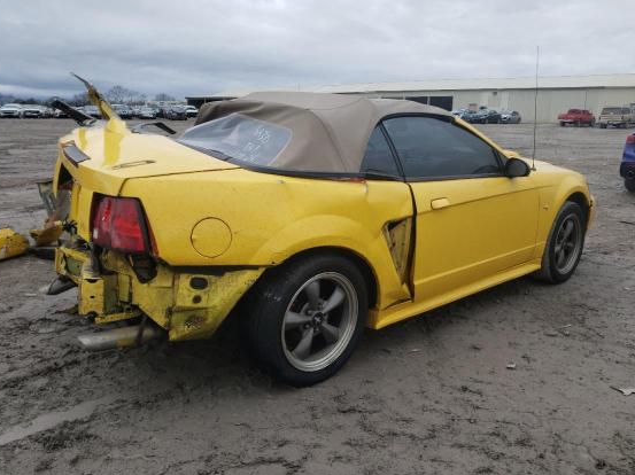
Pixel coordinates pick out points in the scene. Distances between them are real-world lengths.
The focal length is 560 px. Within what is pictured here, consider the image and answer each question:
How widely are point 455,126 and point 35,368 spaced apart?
9.67ft

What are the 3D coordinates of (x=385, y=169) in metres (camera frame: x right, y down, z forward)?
(0.38, -0.39, 3.15)

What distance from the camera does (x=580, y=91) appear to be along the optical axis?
54174 millimetres

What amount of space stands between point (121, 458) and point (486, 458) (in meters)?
1.53

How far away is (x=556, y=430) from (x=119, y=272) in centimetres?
213

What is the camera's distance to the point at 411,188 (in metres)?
3.16

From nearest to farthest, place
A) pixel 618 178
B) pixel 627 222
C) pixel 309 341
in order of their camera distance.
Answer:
pixel 309 341, pixel 627 222, pixel 618 178

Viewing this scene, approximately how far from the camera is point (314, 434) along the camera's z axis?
2.51 meters

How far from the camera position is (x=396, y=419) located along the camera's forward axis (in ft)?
8.66

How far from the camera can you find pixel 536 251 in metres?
4.23

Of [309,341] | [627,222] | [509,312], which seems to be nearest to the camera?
[309,341]

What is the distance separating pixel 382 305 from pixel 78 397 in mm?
1632

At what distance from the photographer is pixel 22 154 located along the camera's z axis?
14655mm

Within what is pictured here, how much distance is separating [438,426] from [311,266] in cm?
94

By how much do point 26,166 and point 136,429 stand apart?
1108 cm

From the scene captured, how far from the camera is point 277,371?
2731mm

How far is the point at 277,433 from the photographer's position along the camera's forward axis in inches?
98.7

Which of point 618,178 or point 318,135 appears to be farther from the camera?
point 618,178

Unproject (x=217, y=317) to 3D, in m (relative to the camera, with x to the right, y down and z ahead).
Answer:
(-0.46, 0.36, 2.54)

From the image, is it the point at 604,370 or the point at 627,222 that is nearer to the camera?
the point at 604,370

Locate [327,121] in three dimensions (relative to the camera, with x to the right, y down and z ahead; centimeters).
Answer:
(6, -64, 304)

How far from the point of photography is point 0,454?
231 cm

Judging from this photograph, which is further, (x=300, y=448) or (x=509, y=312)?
(x=509, y=312)
